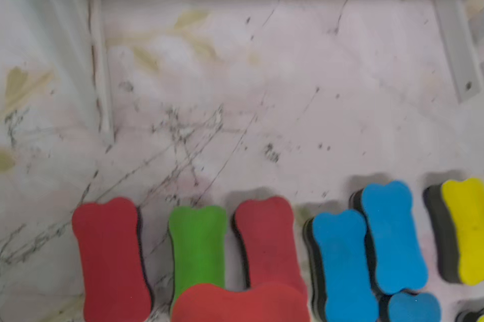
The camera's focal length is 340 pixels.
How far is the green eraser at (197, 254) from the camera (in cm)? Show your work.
True size ≈ 3.1 cm
Endpoints: (173, 254), (223, 254)
Apparent size = 223 - 173 = 50 px
Depth = focal length × true size / apparent size = 340 × 3.1 / 50 = 21.1 cm
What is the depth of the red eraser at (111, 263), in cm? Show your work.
True size ≈ 3.4 cm
Endpoints: (82, 268), (141, 259)
Apparent size = √((141 - 82)² + (268 - 259)²) = 60 px
Depth = focal length × true size / apparent size = 340 × 3.4 / 60 = 19.3 cm
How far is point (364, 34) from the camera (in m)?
0.28
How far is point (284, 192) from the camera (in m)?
0.24
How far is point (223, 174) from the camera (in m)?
0.24
